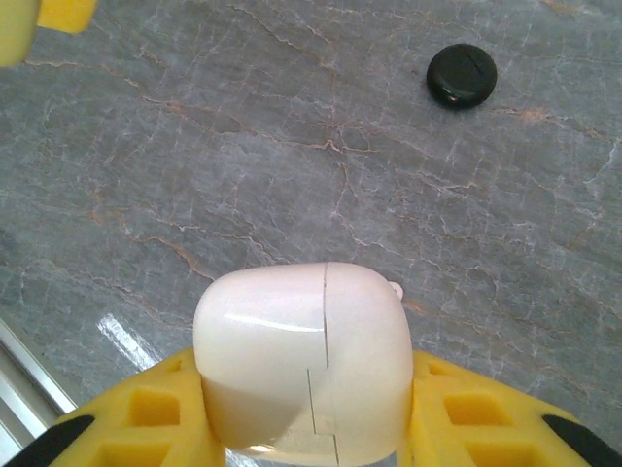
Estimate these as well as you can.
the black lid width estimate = 2 inches
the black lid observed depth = 11 inches
